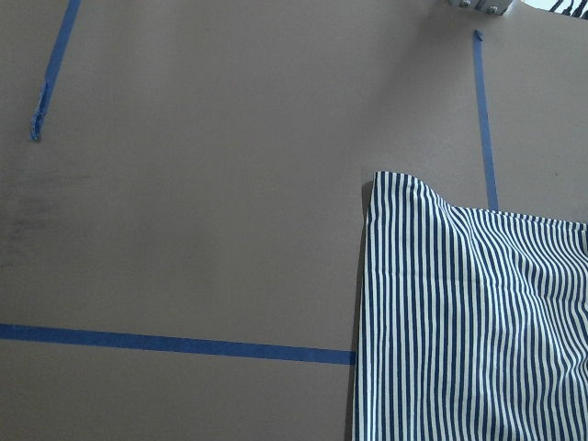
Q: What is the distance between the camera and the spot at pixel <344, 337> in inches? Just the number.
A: 13
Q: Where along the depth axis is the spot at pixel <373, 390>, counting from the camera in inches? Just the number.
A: 13
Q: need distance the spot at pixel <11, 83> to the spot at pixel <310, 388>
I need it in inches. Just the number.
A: 13
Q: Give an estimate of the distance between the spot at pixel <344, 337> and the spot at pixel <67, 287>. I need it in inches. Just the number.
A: 8
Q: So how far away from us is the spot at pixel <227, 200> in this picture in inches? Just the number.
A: 14
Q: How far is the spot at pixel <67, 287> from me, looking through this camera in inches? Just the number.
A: 12
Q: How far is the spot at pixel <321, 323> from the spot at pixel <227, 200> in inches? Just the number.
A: 5
